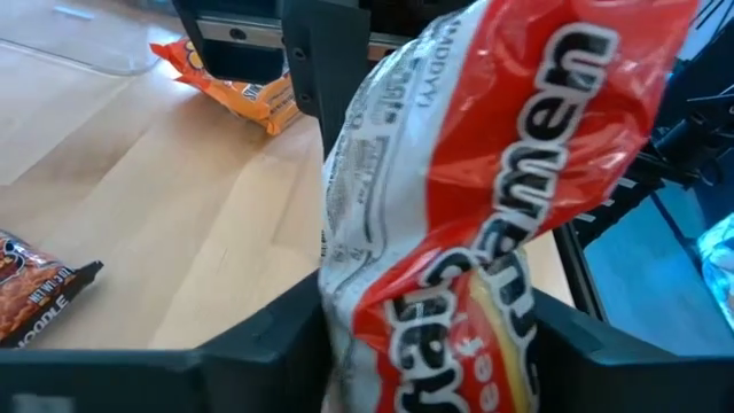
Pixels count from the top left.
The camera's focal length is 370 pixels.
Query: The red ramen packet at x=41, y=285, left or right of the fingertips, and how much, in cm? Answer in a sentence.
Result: The left/right gap between the gripper fingers and the red ramen packet at x=41, y=285 measures 19.1cm to the left.
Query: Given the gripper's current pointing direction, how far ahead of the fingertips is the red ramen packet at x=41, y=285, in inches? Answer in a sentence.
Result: Along where the gripper points, the separation between its tips and the red ramen packet at x=41, y=285 is 3.1in.
